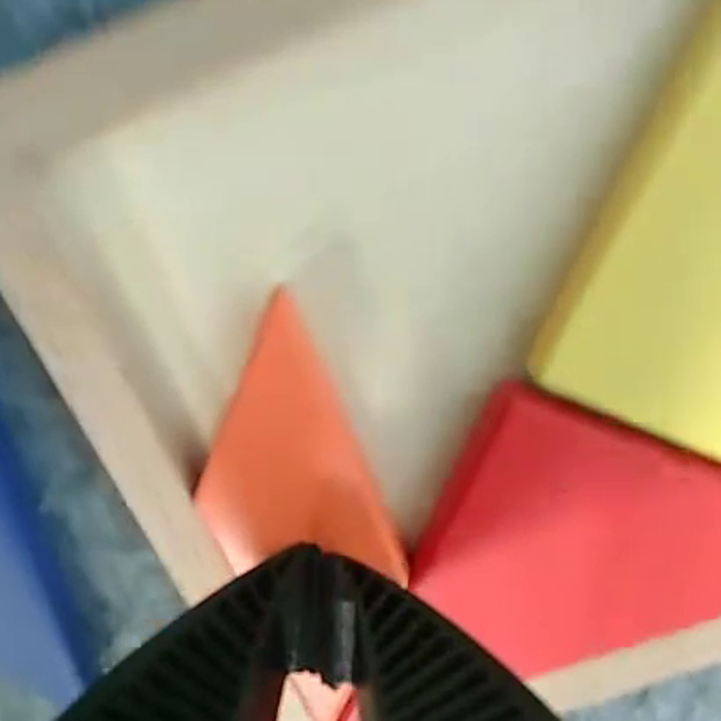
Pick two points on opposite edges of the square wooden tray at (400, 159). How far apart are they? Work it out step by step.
Actual span ≈ 8.9 cm
Edges: (56, 382), (658, 80)
Span in pixels = √((658 − 56)² + (382 − 80)²) = 674 px
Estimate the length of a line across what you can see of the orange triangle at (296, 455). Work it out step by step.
Actual span ≈ 2.6 cm
Edges: (195, 499), (352, 431)
Span in pixels = √((352 − 195)² + (499 − 431)²) = 171 px
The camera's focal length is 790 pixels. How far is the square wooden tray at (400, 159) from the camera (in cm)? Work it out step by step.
Depth = focal length × actual span ÷ span in pixels = 790 × 8.9 ÷ 674 = 10.4 cm
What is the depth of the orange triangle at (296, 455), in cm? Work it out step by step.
Depth = focal length × actual span ÷ span in pixels = 790 × 2.6 ÷ 171 = 12.0 cm
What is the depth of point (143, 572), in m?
0.131
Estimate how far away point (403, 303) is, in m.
0.113
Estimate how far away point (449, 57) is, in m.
0.101
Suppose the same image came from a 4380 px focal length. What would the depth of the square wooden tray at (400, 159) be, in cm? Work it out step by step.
Depth = focal length × actual span ÷ span in pixels = 4380 × 8.9 ÷ 674 = 57.8 cm
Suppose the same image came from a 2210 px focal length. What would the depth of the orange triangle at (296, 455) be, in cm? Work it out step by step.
Depth = focal length × actual span ÷ span in pixels = 2210 × 2.6 ÷ 171 = 33.6 cm
